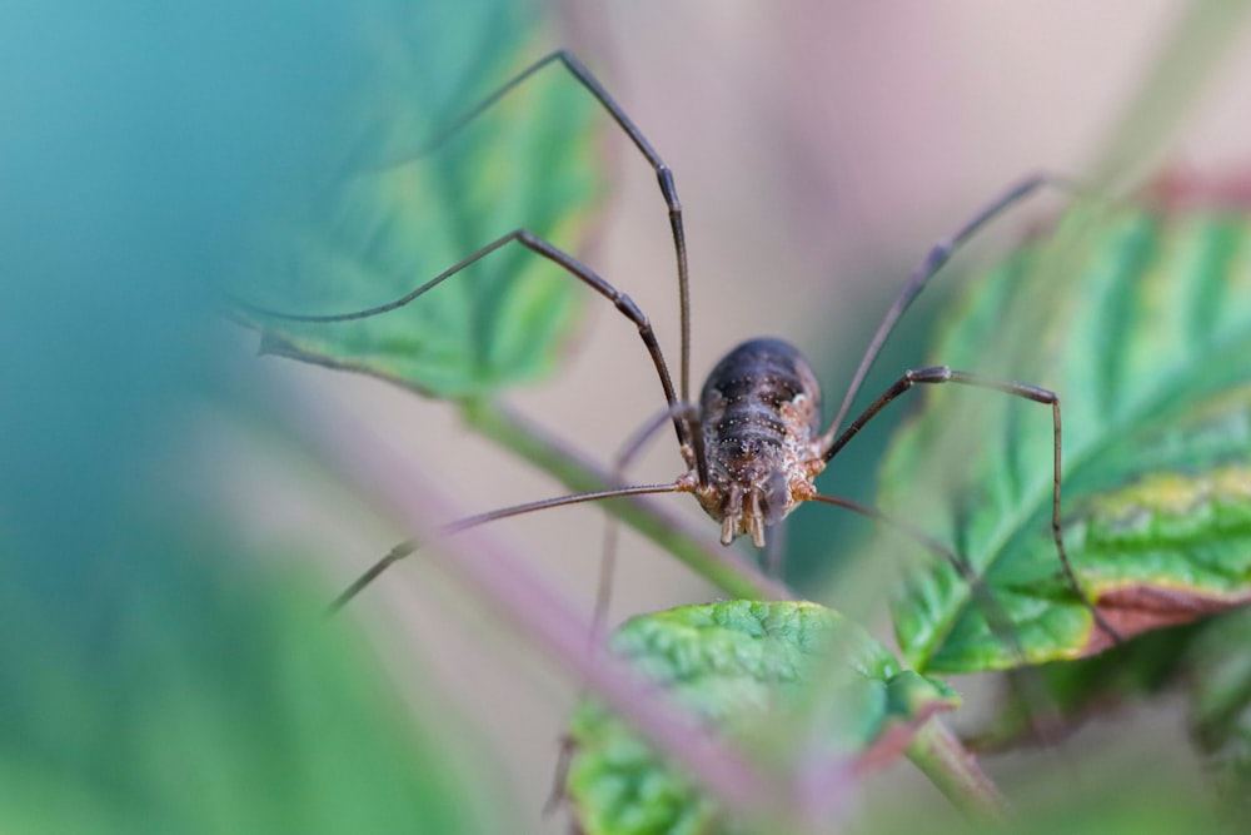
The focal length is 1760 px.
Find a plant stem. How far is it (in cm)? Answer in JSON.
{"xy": [623, 508], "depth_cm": 5.0}
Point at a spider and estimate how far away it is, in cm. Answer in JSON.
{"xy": [746, 388], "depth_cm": 6.2}
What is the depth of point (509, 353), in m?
0.053
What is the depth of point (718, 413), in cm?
6.3
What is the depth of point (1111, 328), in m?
0.055
